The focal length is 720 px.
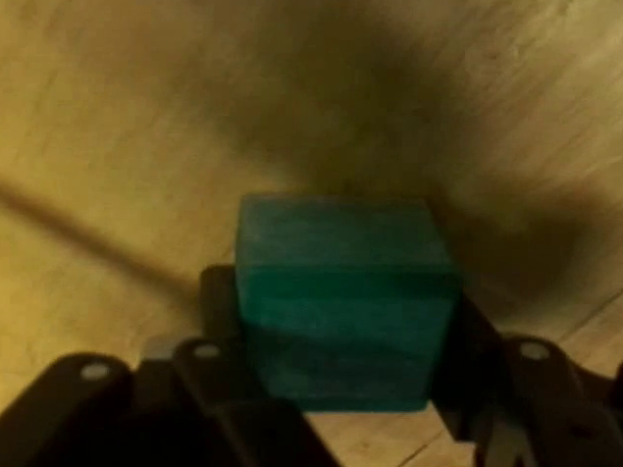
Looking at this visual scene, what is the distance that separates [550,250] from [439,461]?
7.6cm

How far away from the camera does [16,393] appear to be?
0.192m

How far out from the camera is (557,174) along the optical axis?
0.178m

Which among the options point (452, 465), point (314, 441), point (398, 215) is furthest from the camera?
point (452, 465)

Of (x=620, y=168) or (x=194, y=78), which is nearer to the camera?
(x=194, y=78)

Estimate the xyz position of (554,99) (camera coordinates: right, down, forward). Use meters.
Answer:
(0.052, -0.029, 0.169)

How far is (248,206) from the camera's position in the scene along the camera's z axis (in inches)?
6.34

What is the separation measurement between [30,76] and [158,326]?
2.81 inches

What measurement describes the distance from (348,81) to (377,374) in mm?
63

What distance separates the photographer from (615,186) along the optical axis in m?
0.182

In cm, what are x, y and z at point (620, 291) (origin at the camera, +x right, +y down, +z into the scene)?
(7.8, 1.5, 19.8)

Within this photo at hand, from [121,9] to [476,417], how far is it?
0.349 feet

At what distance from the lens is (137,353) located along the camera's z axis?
0.190 meters

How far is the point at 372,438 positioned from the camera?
214 millimetres

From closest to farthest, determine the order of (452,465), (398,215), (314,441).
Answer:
(314,441)
(398,215)
(452,465)

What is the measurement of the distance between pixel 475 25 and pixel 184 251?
8.1 cm

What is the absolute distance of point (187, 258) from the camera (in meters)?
0.177

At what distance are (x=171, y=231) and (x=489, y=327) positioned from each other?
76mm

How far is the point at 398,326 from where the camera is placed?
14.2 cm

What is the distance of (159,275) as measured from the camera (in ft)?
0.587

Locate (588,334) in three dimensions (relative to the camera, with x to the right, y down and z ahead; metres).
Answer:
(0.073, 0.027, 0.204)

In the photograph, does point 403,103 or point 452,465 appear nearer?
point 403,103

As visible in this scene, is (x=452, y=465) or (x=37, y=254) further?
(x=452, y=465)
